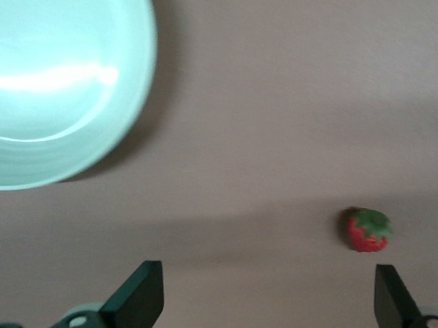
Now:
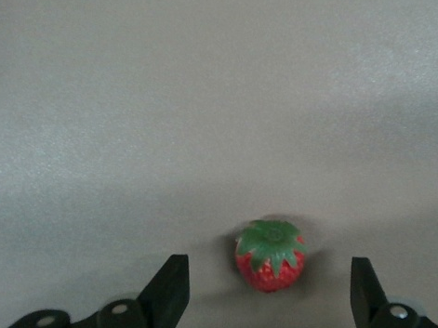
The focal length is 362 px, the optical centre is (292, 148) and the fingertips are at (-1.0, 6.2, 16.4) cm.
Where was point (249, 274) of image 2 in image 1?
[358, 241]
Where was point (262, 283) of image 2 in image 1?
[368, 247]
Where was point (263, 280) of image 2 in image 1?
[369, 245]
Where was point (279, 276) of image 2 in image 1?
[379, 244]
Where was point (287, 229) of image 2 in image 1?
[384, 218]
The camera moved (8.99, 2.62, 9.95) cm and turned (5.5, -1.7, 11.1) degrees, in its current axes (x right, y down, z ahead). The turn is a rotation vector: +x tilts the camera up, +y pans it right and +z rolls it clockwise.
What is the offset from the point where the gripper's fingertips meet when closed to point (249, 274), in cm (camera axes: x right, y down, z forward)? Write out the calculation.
Same point in image 1: (358, 241)
Lens distortion: small
Corrected for the turn = (358, 241) rotated by (-5.5, 1.7, -11.1) degrees = (392, 263)
Disparity in x = 392 − 249 = 143 px
Pixels from centre = 392 − 292 = 100 px
Depth = (focal length × move right − pixels from centre × move ahead) ÷ disparity = (362 × 8.99 − 100 × 9.95) ÷ 143 = (3254.38 − 995) ÷ 143 = 2259.38 ÷ 143 = 15.8 cm
Right of the camera = (x − centre x) × depth ÷ focal length = (249 − 292) × 15.8 ÷ 362 = -1.9 cm
Down from the camera = (y − centre y) × depth ÷ focal length = (274 − 148) × 15.8 ÷ 362 = 5.5 cm
Offset = (right, down, depth) − fingertips = (-1.9, 5.5, 15.8) − (-1.0, 6.2, 16.4) = (-0.9, -0.7, -0.6) cm
Would closing now pinch that exact spot? yes
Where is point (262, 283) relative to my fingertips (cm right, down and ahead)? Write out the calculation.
Same point in image 1: (368, 247)
Lens distortion: small
Corrected for the turn = (368, 247) rotated by (-5.5, 1.7, -11.1) degrees = (403, 268)
Disparity in x = 403 − 262 = 141 px
Pixels from centre = 403 − 292 = 111 px
Depth = (focal length × move right − pixels from centre × move ahead) ÷ disparity = (362 × 8.99 − 111 × 9.95) ÷ 141 = (3254.38 − 1104.45) ÷ 141 = 2149.93 ÷ 141 = 15.2 cm
Right of the camera = (x − centre x) × depth ÷ focal length = (262 − 292) × 15.2 ÷ 362 = -1.3 cm
Down from the camera = (y − centre y) × depth ÷ focal length = (283 − 148) × 15.2 ÷ 362 = 5.7 cm
Offset = (right, down, depth) − fingertips = (-1.3, 5.7, 15.2) − (-1.0, 6.2, 16.4) = (-0.3, -0.5, -1.2) cm
Would closing now pinch that exact spot? yes
